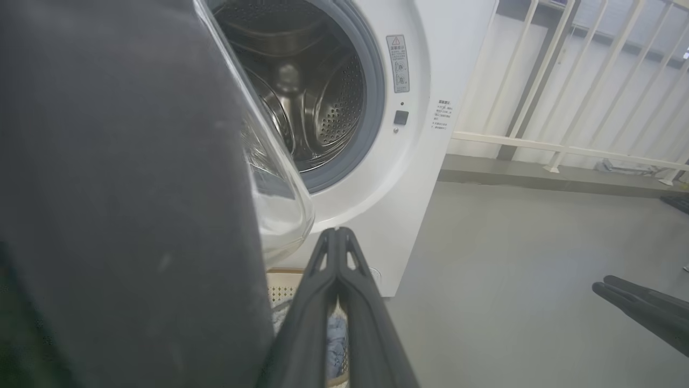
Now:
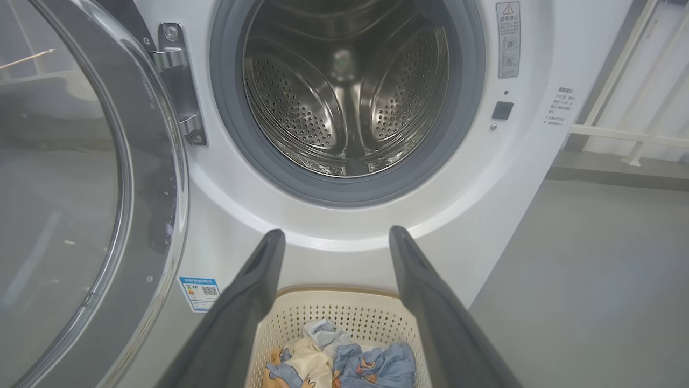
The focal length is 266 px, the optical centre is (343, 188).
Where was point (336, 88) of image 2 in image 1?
[282, 98]
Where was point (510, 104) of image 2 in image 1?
[406, 113]
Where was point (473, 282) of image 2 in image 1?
[396, 263]
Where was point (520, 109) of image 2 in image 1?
[414, 117]
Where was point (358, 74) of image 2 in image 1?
[301, 86]
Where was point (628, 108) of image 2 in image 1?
[547, 122]
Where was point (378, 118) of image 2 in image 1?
[321, 126]
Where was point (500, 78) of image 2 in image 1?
[396, 92]
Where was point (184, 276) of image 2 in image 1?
hidden
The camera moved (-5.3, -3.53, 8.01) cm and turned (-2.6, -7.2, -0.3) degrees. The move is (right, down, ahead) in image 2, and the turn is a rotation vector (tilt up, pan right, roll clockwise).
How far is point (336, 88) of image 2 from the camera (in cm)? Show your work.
In image 1: (282, 98)
Lens distortion: small
Corrected for the turn = (282, 98) rotated by (2.6, 7.2, 0.3) degrees = (316, 86)
Parallax in x = 316 − 336 = -20 px
Pixels from centre = 316 − 343 = -27 px
Depth = (focal length × move right − pixels from centre × move ahead) ÷ parallax = (266 × (-5.3) − (-27) × 8.01) ÷ (-20) = (-1409.8 − (-216.27)) ÷ (-20) = -1193.53 ÷ (-20) = 59.7 cm
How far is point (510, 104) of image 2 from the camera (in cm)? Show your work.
In image 1: (406, 113)
Lens distortion: small
Corrected for the turn = (406, 113) rotated by (2.6, 7.2, 0.3) degrees = (444, 97)
Parallax in x = 444 − 510 = -66 px
Pixels from centre = 444 − 343 = 101 px
Depth = (focal length × move right − pixels from centre × move ahead) ÷ parallax = (266 × (-5.3) − 101 × 8.01) ÷ (-66) = (-1409.8 − 809.01) ÷ (-66) = -2218.81 ÷ (-66) = 33.6 cm
